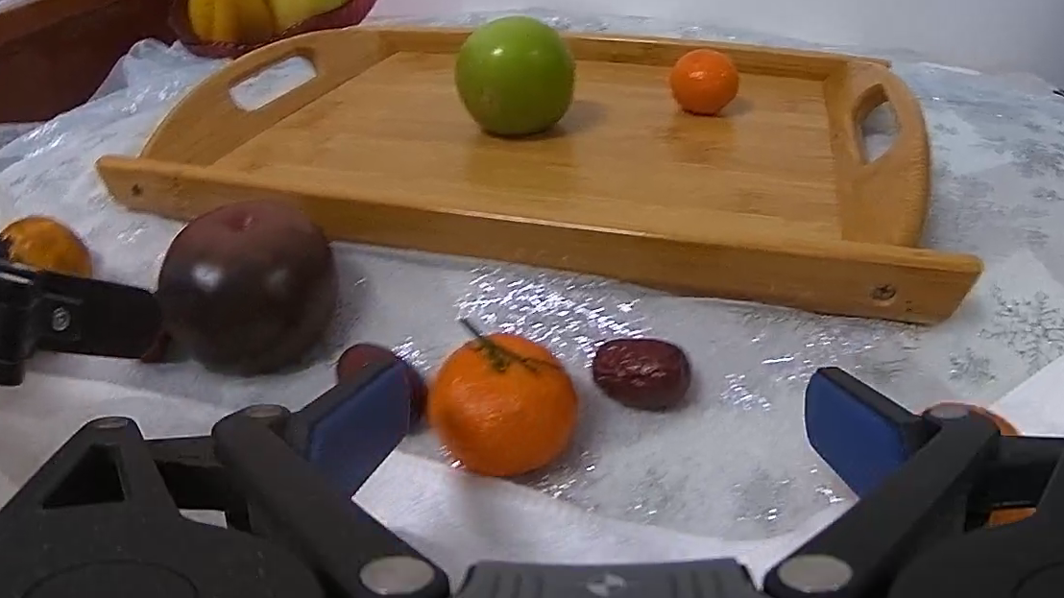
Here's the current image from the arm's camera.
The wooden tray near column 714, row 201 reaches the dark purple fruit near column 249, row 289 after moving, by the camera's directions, 15.2 cm left, 2.7 cm down and 9.2 cm back.
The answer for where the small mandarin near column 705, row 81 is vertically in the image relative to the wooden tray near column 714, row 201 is up.
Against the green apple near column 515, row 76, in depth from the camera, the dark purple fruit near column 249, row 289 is closer.
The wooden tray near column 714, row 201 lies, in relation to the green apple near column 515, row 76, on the right side of it in the image.
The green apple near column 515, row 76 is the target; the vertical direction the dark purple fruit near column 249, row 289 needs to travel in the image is up.
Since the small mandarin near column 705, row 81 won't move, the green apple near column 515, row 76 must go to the right in the image to meet it.
